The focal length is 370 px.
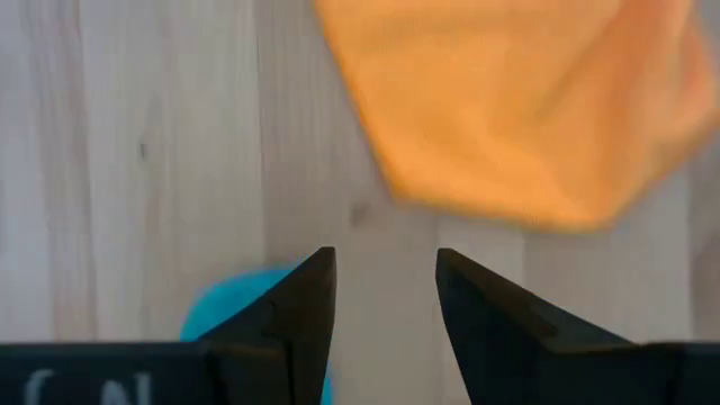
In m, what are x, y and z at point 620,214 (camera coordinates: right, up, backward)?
(0.143, -0.006, -0.199)

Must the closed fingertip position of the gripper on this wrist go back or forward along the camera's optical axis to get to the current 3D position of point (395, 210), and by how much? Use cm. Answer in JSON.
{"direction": "forward", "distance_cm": 8.9}

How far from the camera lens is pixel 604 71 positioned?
19.6 centimetres

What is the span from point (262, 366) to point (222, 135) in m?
0.173

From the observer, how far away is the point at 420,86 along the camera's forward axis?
0.196 meters

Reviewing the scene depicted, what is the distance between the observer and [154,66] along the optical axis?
0.640 ft

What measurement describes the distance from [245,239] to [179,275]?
0.041 m

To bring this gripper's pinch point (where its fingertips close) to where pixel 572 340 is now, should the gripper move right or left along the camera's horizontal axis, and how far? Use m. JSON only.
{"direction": "right", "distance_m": 0.023}

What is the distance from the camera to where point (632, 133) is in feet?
0.648

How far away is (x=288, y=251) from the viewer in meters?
0.197

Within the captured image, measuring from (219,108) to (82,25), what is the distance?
0.086 m

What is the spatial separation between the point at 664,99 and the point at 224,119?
0.239 meters

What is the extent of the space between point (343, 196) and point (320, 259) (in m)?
0.104

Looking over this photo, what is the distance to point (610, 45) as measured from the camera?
0.643ft

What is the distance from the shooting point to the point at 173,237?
0.197 m

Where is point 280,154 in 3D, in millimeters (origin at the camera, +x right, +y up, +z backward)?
(-43, 26, -197)

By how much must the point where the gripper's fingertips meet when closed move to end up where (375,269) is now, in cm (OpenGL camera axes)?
(-0.3, -1.7, -8.9)

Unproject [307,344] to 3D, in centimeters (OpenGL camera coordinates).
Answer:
(-1.0, -2.6, -6.7)

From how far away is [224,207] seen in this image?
0.197 metres

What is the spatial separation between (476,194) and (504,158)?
0.081 ft

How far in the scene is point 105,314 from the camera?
0.645 ft

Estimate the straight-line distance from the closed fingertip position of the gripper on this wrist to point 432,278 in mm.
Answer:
96
